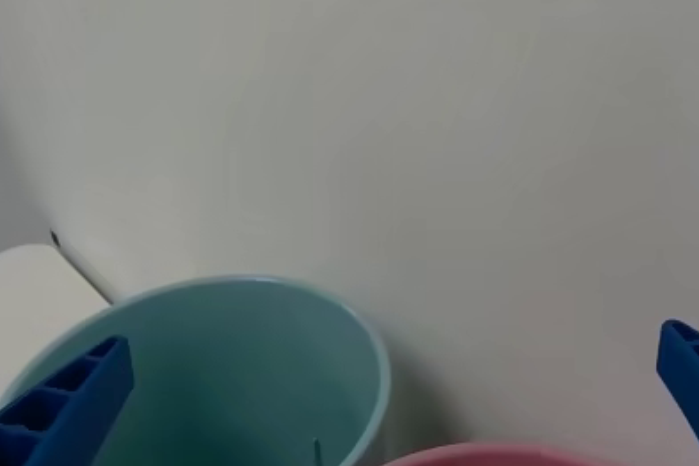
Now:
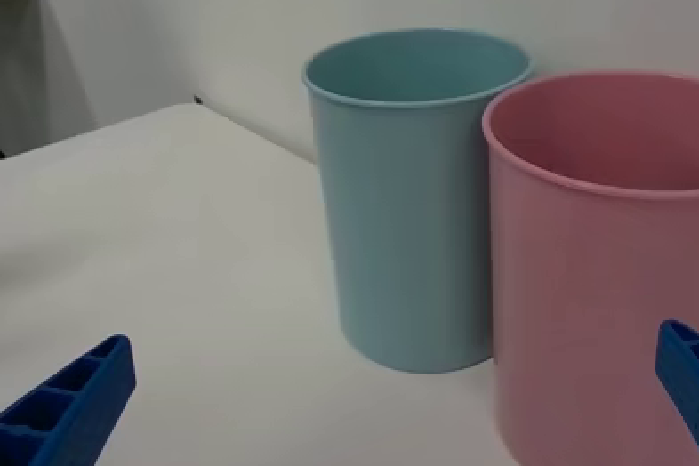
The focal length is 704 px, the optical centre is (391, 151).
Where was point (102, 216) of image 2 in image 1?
out of view
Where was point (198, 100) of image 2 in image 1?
[54, 238]
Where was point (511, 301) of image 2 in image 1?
out of view
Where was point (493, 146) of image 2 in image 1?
out of view
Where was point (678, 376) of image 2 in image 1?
on the gripper
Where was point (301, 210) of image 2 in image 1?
hidden
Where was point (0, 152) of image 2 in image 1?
out of view
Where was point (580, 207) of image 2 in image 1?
out of view
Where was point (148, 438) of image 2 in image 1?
out of view
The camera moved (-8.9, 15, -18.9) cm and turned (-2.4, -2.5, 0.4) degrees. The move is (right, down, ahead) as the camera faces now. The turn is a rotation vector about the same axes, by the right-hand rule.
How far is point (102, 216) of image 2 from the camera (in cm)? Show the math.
Same point in image 1: out of view, so can't triangulate
Estimated depth ≈ 77.6 cm
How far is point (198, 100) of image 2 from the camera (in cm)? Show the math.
Same point in image 1: (54, 238)
Lens distortion: small
With the camera's turn undone = (54, 238) rotated by (2.4, 2.5, -0.4) degrees = (93, 209)
Disparity in y = 209 - 100 = 109 px
Pixels from centre = 209 - 151 = 58 px
Depth = (focal length × move down - pixels from centre × move ahead) / disparity = (704 × 15 - 58 × (-18.9)) / 109 = (10560 - (-1096.2)) / 109 = 11656.2 / 109 = 106.9 cm
